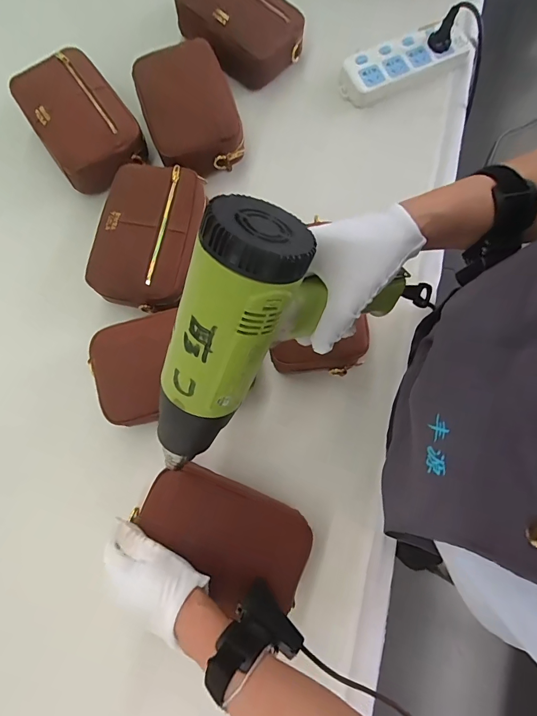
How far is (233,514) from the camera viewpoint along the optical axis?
0.435 metres

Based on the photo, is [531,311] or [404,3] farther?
[404,3]

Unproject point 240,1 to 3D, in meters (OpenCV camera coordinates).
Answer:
(-0.040, -0.506, 0.561)

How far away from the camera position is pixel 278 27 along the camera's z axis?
1.827 ft

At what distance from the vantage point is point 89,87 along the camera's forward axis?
535mm

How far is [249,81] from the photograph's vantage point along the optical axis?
60.2 cm

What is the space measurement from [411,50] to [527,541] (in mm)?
695

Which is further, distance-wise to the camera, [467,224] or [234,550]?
[234,550]

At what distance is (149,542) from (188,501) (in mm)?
55

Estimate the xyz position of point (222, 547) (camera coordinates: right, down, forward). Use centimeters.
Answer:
(-4.9, 20.2, 42.2)

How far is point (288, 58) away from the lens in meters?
0.593

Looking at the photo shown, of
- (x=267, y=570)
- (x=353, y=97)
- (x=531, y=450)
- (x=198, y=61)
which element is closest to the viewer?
(x=531, y=450)

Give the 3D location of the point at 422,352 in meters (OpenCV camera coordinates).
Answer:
(0.186, -0.006, 0.479)

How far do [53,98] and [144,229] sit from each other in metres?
0.222

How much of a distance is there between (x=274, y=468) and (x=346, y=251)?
1.041 feet

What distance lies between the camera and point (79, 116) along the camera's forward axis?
52.3 centimetres

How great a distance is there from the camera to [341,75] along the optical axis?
61.5cm

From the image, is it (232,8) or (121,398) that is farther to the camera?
(232,8)

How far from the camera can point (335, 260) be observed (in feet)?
0.944

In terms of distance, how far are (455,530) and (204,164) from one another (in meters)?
0.532

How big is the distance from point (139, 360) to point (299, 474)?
0.248m

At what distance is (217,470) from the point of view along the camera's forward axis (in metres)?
0.497

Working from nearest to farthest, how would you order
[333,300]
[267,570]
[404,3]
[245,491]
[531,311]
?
1. [531,311]
2. [333,300]
3. [267,570]
4. [245,491]
5. [404,3]
